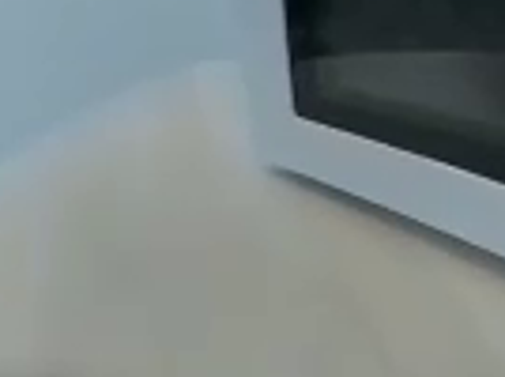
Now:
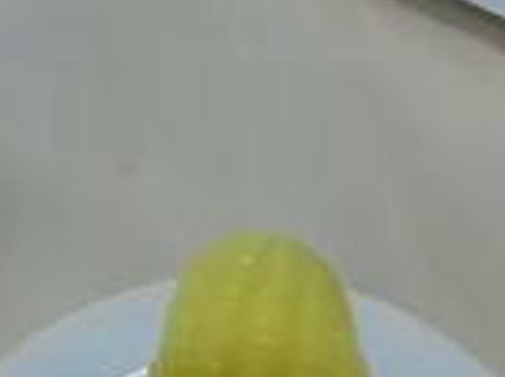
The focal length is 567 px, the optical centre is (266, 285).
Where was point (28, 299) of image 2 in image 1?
out of view
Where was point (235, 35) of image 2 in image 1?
[244, 256]
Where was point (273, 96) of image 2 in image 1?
[276, 307]
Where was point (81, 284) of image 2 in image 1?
out of view
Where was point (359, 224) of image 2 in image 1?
out of view
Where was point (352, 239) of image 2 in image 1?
out of view
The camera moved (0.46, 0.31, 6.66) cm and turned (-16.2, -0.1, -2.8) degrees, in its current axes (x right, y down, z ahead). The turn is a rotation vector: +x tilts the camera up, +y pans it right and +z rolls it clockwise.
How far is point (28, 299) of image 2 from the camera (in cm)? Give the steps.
In image 1: out of view, so can't triangulate
Depth ~ 16.0 cm
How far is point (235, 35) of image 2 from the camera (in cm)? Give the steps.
In image 1: (244, 256)
Lens distortion: too large to triangulate
Depth ~ 23.3 cm
